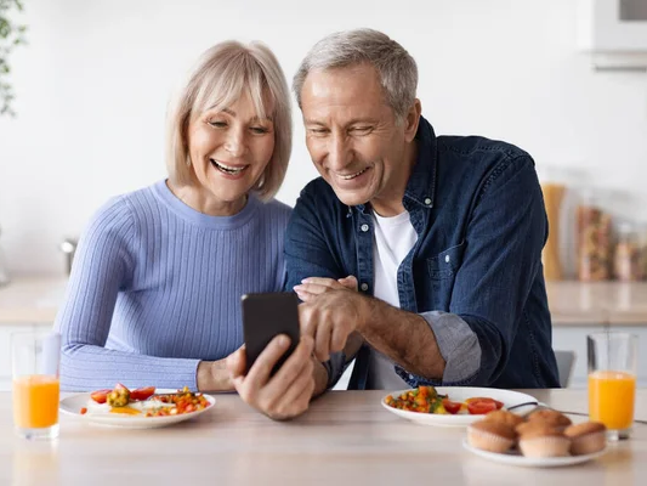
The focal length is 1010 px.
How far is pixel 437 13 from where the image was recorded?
3335 millimetres

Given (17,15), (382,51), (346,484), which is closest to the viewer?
(346,484)

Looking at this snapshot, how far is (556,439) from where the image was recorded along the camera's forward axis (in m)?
1.29

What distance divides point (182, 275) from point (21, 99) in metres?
1.52

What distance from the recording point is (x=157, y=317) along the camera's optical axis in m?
2.09

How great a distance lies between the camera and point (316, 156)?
195 centimetres

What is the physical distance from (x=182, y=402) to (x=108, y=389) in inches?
11.4

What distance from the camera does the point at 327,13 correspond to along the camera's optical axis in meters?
3.33

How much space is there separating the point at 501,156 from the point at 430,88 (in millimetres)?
1409

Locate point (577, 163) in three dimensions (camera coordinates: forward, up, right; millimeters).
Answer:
(3408, 268, 854)

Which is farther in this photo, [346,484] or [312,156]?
[312,156]

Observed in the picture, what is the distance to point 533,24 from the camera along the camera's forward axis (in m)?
3.35

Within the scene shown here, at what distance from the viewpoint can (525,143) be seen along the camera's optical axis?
11.1 ft

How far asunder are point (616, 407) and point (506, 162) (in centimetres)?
68

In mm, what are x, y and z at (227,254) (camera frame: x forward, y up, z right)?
(2150, -25, -205)

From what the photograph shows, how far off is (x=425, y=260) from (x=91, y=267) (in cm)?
65

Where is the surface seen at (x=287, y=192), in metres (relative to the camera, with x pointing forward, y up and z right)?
(3.38, 0.17, -0.12)

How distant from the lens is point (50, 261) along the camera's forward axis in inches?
135

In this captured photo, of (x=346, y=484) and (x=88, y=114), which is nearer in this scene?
(x=346, y=484)

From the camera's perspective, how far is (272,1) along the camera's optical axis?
333cm

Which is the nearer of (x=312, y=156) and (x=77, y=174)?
(x=312, y=156)

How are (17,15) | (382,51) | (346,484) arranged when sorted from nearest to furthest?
(346,484)
(382,51)
(17,15)

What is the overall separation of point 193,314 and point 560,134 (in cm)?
175
